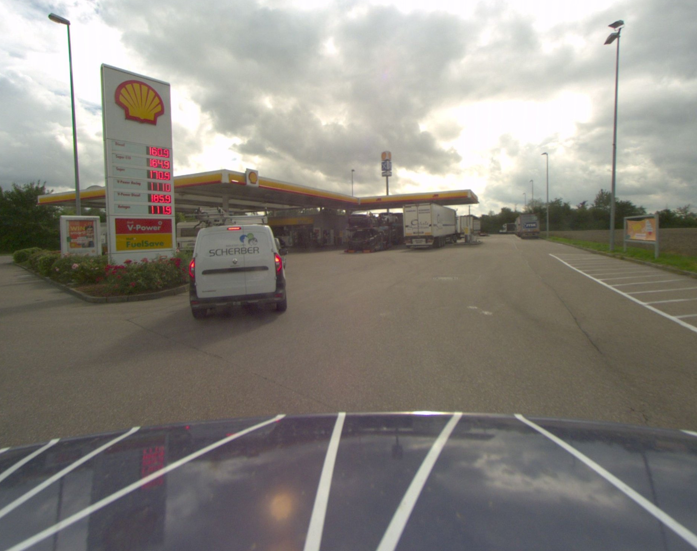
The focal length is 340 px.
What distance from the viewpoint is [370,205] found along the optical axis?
43.8 meters

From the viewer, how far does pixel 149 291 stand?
31.9 feet

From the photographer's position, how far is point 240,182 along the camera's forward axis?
22134mm

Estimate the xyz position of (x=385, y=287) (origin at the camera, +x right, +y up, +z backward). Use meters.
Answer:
(1.11, -0.35, -10.37)

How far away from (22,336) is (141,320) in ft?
6.33

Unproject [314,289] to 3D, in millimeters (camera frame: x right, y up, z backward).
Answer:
(-1060, -408, -10843)

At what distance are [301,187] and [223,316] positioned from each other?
75.4 feet

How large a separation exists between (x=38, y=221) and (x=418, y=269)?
55227mm

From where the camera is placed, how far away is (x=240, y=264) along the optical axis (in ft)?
20.5

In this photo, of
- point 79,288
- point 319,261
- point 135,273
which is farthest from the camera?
point 319,261

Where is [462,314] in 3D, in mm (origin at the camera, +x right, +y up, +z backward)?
(2263, -743, -6989)

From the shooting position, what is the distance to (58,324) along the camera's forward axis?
7355 mm

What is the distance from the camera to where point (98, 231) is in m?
15.6

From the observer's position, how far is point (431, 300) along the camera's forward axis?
8.42 meters

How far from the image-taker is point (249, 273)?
20.5 feet

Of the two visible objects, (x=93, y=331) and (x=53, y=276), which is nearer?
(x=93, y=331)

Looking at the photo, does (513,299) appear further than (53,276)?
No

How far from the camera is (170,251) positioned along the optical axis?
12057mm

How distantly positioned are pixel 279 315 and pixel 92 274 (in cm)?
901

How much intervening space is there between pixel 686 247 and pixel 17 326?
2552cm

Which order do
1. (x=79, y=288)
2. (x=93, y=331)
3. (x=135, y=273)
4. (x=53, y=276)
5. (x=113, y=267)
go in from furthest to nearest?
(x=53, y=276), (x=79, y=288), (x=113, y=267), (x=135, y=273), (x=93, y=331)

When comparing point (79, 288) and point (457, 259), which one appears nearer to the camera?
point (79, 288)

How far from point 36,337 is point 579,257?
22148 millimetres
